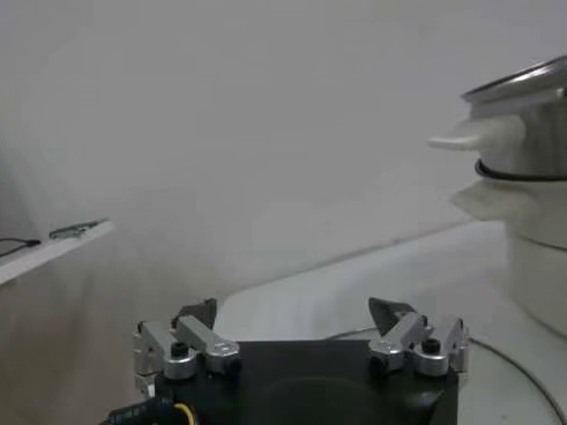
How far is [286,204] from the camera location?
26.88 inches

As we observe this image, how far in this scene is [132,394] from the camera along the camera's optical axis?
2.609 feet

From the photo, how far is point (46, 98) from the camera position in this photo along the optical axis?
688 millimetres

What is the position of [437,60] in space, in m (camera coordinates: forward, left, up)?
(0.604, -0.242, 0.239)

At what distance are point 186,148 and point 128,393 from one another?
539 mm

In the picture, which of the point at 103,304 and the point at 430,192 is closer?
the point at 430,192

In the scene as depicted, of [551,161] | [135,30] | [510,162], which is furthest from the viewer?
[135,30]

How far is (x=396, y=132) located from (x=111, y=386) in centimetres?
77.4

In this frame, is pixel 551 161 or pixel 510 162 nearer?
pixel 551 161

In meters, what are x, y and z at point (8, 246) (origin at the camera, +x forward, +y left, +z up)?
(0.731, 0.545, -0.067)

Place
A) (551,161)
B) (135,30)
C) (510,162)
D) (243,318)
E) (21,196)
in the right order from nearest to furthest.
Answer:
(551,161)
(510,162)
(243,318)
(135,30)
(21,196)

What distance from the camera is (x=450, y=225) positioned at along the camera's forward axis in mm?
662

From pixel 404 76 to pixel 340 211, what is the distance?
9.62 inches

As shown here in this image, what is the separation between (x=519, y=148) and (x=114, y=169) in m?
0.648

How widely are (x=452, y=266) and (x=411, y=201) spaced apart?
0.542 ft

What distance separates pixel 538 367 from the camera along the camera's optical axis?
0.302 meters

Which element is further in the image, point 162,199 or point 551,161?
point 162,199

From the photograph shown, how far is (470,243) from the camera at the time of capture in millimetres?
573

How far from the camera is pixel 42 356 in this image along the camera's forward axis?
80.7 centimetres

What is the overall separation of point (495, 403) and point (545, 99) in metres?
0.219

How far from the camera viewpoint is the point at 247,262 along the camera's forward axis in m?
0.714

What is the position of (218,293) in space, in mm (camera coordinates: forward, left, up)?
(732, 126, -158)

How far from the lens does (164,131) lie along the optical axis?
0.678m
